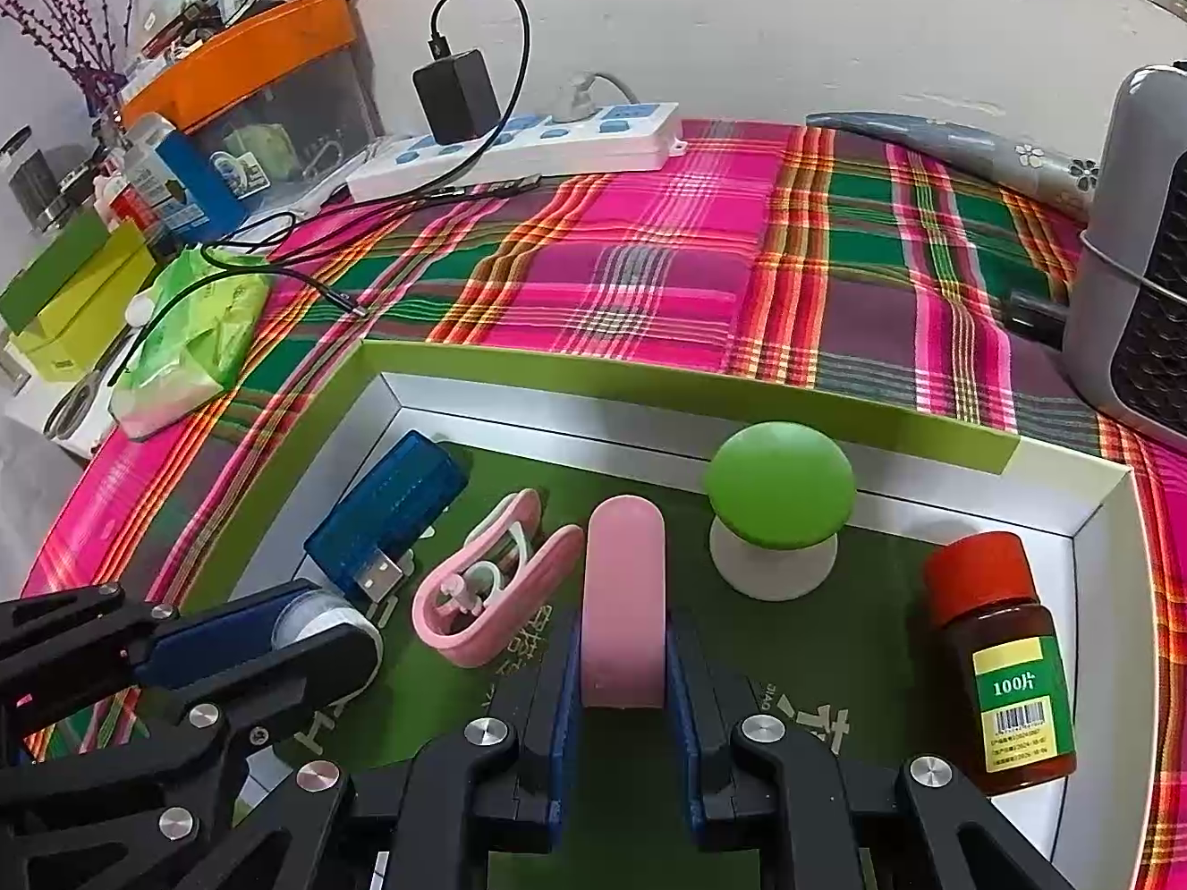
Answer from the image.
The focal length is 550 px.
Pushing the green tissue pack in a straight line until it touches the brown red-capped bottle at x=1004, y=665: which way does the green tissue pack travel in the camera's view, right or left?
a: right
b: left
a

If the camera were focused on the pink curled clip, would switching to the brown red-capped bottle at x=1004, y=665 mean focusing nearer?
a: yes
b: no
a

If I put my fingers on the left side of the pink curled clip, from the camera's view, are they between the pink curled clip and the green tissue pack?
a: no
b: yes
b

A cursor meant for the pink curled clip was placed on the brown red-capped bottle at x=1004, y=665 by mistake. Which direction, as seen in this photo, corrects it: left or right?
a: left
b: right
a

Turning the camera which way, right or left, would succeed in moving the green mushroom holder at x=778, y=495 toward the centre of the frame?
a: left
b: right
b

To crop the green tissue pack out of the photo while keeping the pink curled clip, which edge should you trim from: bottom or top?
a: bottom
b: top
b

